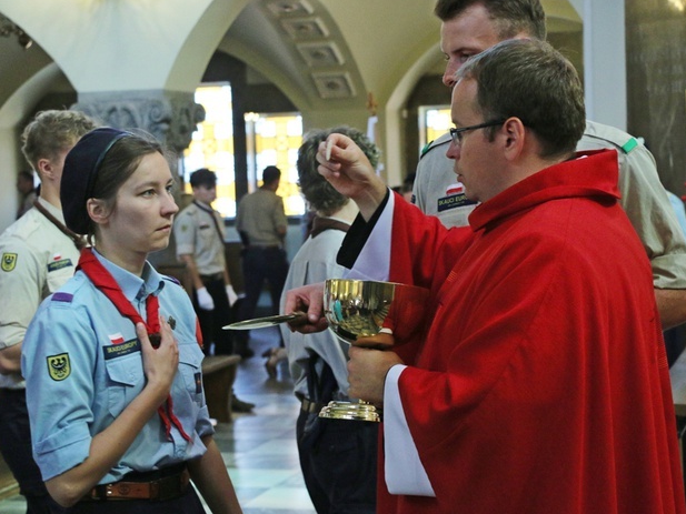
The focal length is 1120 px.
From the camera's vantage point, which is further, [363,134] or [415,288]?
[363,134]

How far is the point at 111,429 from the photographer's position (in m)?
2.10

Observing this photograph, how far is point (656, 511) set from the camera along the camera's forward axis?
1734 mm

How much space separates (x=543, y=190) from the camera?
1791 mm

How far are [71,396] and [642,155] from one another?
127cm

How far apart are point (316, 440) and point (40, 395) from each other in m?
1.20

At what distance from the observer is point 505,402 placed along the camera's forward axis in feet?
5.35

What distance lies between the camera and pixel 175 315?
2.41 meters

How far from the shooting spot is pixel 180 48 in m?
9.14

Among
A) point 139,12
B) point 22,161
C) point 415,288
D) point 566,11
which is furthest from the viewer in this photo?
point 22,161

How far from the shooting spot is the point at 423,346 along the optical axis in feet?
6.42

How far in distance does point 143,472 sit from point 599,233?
1006mm

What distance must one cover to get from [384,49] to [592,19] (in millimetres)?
6642

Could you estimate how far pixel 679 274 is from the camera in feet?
7.61

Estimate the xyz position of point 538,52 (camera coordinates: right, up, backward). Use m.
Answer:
(0.32, 0.33, -1.81)

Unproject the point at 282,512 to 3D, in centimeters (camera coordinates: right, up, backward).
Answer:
(-30, -126, -548)

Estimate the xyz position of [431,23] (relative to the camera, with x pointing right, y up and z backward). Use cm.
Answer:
(112, 293, -1400)

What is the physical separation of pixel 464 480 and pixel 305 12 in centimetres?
1129

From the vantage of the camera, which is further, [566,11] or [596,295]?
[566,11]

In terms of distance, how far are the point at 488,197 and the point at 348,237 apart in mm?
494

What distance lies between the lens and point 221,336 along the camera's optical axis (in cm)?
948

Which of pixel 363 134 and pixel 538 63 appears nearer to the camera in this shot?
pixel 538 63

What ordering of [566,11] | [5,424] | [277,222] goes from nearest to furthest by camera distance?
[5,424] → [277,222] → [566,11]
